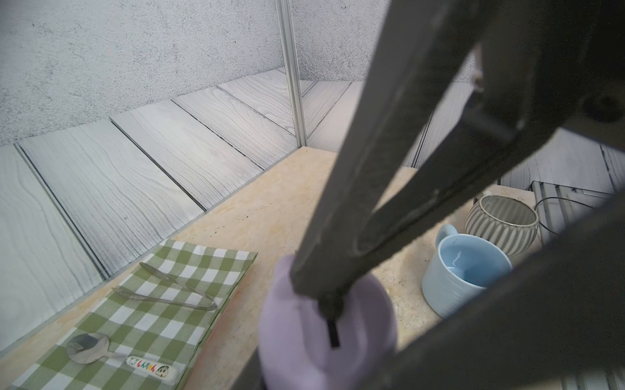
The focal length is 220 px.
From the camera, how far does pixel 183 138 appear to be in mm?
505

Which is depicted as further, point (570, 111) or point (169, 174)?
point (169, 174)

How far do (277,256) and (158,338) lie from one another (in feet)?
0.68

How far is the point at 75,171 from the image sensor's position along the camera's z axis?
372 mm

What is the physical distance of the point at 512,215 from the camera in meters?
0.40

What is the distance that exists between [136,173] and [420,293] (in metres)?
0.58

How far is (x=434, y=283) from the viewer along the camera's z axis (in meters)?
0.32

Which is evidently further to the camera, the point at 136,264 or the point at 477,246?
the point at 136,264

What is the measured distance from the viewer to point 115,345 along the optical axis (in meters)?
0.31

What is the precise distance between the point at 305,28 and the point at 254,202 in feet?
1.69

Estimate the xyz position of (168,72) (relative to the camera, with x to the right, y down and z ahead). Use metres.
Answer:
(-0.322, -0.266, 0.461)

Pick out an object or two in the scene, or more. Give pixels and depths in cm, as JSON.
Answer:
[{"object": "purple flashlight", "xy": [324, 320], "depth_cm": 5.5}, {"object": "shiny metal spoon", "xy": [88, 348], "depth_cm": 30.5}]

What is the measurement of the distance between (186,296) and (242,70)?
547 millimetres

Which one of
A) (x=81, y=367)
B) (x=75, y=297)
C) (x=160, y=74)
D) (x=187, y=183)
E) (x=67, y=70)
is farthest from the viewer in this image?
(x=187, y=183)

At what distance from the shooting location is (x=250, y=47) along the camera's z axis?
602 mm

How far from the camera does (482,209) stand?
1.271ft

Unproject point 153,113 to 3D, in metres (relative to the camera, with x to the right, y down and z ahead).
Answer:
(-0.346, -0.181, 0.452)

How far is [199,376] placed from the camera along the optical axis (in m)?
0.29
